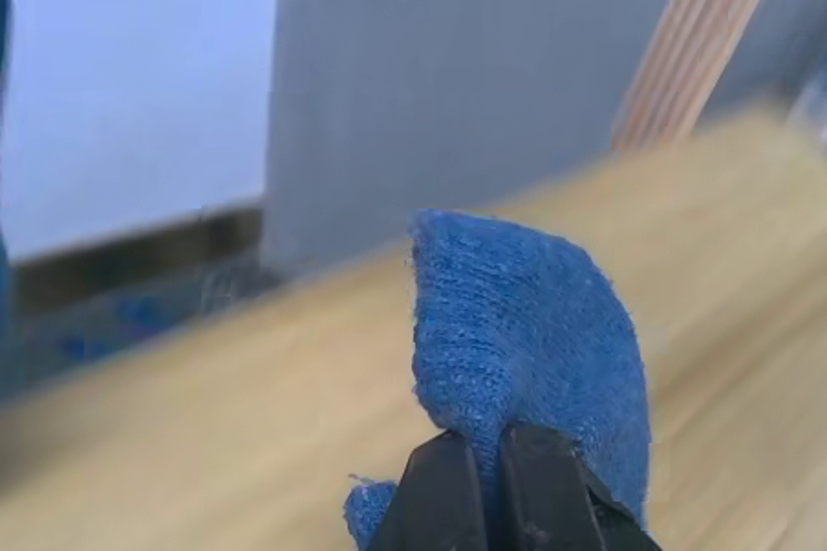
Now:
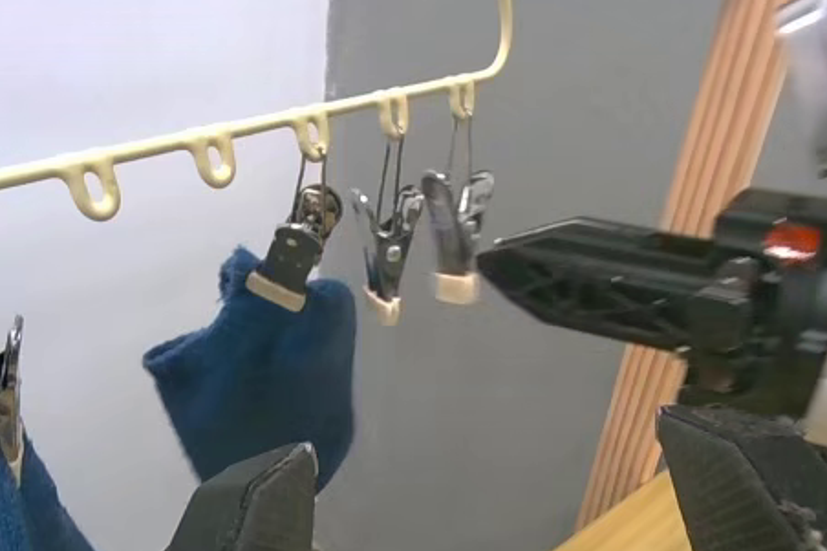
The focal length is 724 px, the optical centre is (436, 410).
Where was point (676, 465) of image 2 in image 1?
on the gripper
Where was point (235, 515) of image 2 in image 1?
on the gripper
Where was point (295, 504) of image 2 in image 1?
on the gripper
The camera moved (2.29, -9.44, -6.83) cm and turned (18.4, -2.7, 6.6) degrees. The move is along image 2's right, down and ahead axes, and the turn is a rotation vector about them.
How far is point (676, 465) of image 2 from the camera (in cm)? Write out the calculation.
In image 1: it moves with the camera, so can't triangulate
Estimated depth ≈ 10.3 cm
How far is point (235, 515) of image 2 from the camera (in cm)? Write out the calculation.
In image 1: it moves with the camera, so can't triangulate
Estimated depth ≈ 7.8 cm
